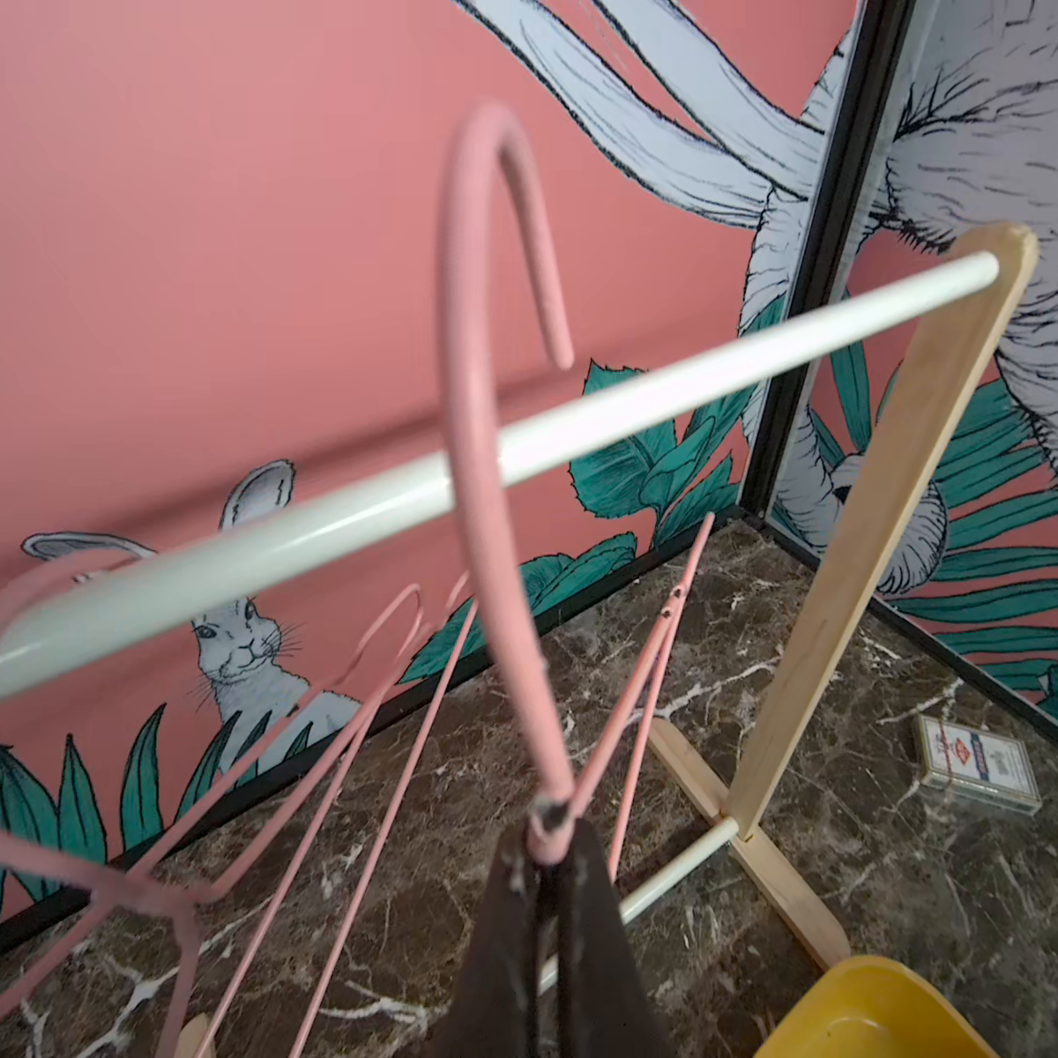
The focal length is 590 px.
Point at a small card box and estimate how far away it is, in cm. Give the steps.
Position in the image: (980, 762)
Endpoints: (969, 796), (986, 732)
Apparent span = sqrt((986 - 969)^2 + (796 - 732)^2) = 66 px
True span: about 6.2 cm
Depth = focal length * true span / apparent span = 590 * 6.2 / 66 = 55.4 cm
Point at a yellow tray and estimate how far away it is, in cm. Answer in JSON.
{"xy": [875, 1011], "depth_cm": 40.2}
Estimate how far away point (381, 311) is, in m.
0.431
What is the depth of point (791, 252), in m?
0.653
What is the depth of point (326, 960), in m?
0.444
